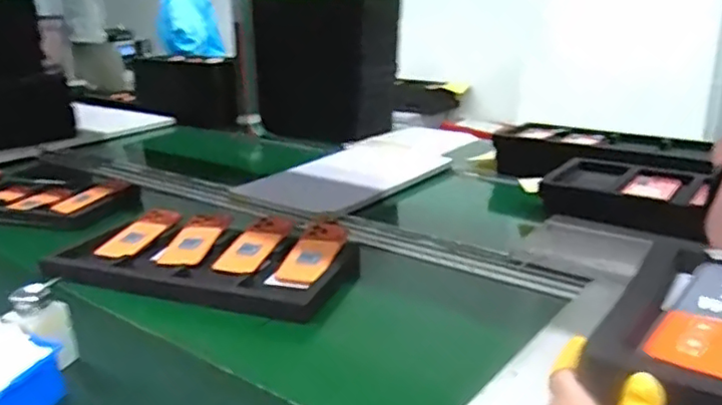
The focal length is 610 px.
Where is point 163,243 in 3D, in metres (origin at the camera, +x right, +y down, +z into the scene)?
(-0.345, 0.071, 1.060)

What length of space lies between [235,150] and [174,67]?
1.424 feet

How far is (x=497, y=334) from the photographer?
2.798 feet

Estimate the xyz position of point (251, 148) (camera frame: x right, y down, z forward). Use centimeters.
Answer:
(-35.7, -17.4, 196.8)

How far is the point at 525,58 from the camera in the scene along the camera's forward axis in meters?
2.735

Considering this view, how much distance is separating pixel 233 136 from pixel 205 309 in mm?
1156

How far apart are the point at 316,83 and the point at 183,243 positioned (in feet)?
2.898

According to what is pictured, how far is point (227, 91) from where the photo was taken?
2.025 m

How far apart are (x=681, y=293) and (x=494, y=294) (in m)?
0.478

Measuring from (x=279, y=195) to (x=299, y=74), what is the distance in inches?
22.41

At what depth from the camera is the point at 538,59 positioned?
2.741 meters

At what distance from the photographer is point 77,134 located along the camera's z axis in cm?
186.3

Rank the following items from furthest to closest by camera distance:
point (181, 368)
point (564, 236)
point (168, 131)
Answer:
point (168, 131), point (564, 236), point (181, 368)

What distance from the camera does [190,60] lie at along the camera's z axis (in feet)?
7.096

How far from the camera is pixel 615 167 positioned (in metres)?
1.246

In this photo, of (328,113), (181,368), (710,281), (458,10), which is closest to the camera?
(710,281)

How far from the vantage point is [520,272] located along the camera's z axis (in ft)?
3.182

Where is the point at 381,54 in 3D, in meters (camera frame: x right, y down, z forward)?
(0.058, -0.418, 1.711)

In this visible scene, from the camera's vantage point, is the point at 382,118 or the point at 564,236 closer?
the point at 564,236

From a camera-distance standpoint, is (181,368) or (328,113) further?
(328,113)

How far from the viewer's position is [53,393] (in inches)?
26.40

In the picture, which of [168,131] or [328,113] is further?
[168,131]

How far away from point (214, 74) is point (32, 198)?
0.813 meters
